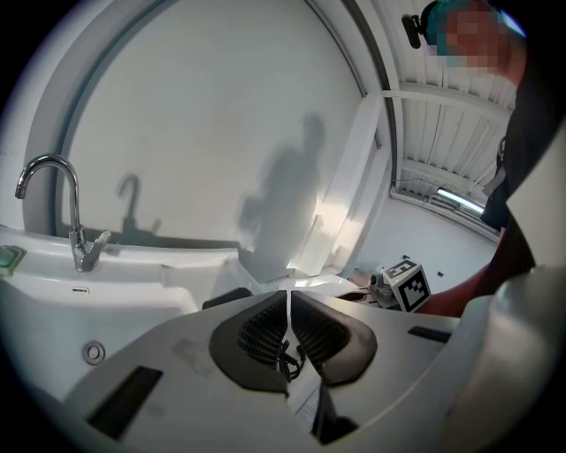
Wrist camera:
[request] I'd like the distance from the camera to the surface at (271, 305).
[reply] 81 mm
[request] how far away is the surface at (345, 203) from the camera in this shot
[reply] 1091 mm
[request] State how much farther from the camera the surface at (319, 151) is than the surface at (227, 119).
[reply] 451 mm
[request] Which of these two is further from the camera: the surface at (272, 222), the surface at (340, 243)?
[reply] the surface at (340, 243)
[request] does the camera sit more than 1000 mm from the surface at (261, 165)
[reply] no
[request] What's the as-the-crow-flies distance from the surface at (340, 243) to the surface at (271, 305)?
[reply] 2010 mm
